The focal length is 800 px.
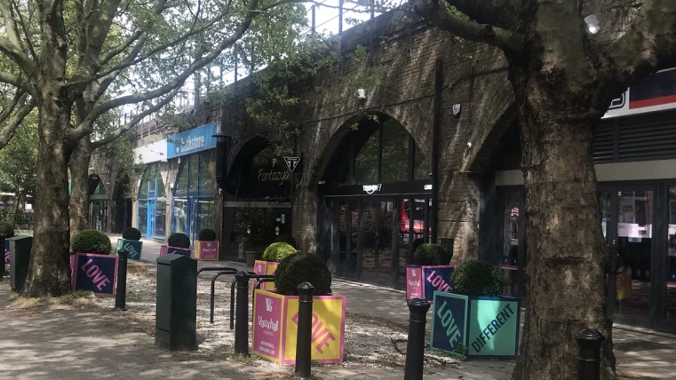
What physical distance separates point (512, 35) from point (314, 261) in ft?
11.4

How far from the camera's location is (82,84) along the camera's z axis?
14111 millimetres

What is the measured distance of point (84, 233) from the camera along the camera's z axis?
15.2 m

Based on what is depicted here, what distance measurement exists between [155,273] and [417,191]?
7.41 metres

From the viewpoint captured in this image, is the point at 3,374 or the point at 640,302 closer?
the point at 3,374

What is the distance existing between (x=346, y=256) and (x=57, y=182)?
8507 millimetres

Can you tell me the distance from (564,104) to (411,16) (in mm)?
10661

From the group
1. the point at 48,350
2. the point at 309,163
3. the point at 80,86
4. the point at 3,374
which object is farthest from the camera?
the point at 309,163

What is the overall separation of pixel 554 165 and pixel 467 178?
9.22 m

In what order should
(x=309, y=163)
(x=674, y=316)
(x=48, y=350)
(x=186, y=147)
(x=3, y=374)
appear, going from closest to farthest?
(x=3, y=374) < (x=48, y=350) < (x=674, y=316) < (x=309, y=163) < (x=186, y=147)

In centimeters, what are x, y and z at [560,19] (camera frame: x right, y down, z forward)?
(173, -132, 637)

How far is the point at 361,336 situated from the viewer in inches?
429

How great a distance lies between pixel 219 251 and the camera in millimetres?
26175

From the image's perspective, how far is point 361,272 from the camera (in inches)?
776

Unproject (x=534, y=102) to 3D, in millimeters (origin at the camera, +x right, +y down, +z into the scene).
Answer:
(1600, -711, 6639)

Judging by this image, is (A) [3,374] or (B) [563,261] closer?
(B) [563,261]

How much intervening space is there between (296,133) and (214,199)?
723 centimetres

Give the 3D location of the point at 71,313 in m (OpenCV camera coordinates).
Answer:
(-4.15, 1.93, 12.26)

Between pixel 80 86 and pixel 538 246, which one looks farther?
pixel 80 86

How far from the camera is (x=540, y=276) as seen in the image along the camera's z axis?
6.55 meters

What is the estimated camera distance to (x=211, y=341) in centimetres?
1004

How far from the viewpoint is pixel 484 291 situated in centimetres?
958

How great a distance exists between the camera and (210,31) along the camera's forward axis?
15925mm
